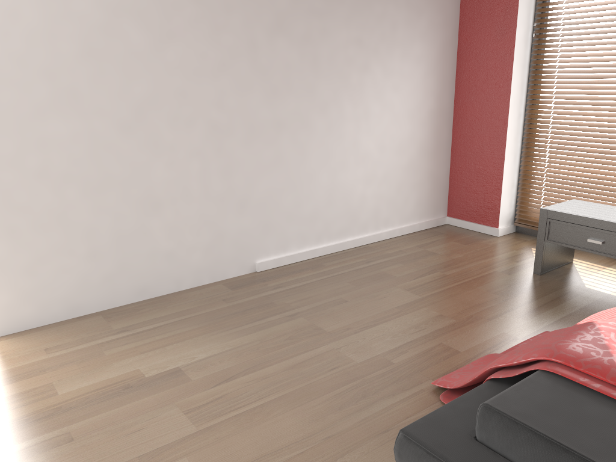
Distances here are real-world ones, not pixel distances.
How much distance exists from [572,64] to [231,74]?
239 cm

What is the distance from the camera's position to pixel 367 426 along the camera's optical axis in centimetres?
191

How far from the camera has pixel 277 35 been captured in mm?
3182

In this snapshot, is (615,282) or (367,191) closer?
(615,282)

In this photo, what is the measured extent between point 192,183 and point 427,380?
1.69 m

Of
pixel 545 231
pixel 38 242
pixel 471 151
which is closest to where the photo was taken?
pixel 38 242

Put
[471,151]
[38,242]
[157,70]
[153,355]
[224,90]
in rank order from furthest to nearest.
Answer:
[471,151]
[224,90]
[157,70]
[38,242]
[153,355]

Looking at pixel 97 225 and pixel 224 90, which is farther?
pixel 224 90

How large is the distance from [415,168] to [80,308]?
2.60 metres

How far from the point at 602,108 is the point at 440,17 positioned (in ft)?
4.31

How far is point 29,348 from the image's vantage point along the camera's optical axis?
249cm

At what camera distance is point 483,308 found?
2.87 meters

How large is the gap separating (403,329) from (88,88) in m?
1.95

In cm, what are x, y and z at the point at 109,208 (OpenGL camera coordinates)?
(-104, 12, -280)

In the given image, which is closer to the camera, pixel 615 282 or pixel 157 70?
pixel 157 70

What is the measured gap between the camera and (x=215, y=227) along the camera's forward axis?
321cm

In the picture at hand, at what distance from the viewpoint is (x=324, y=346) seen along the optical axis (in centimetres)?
248

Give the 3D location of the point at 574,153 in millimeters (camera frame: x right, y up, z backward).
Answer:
(1880, 545, -3759)

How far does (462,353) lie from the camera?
7.90 ft

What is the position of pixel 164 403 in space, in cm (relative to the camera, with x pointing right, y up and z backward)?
(-55, -67, -206)

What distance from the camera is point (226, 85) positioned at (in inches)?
120

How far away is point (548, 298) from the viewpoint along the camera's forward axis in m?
3.00

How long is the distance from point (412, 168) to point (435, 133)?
1.14 ft
